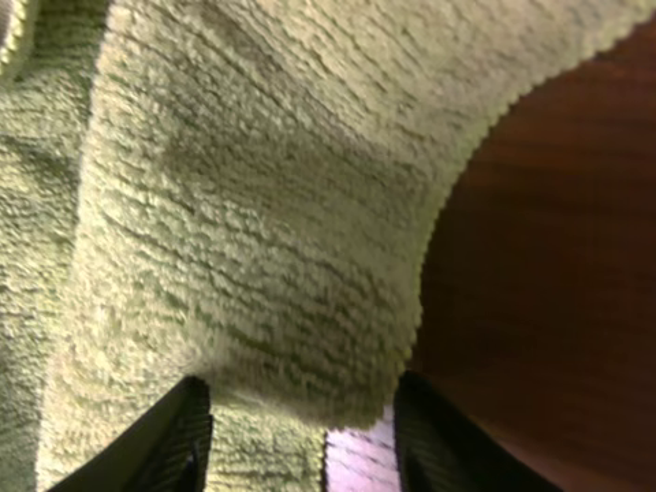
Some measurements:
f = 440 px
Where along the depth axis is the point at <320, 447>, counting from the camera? 4.2 in
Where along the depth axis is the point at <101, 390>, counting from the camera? 3.9 in
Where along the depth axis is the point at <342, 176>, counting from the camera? 3.5 in
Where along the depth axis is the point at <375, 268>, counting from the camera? 3.5 in
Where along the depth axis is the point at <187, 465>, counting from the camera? 3.1 in
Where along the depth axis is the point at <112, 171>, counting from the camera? 3.4 in
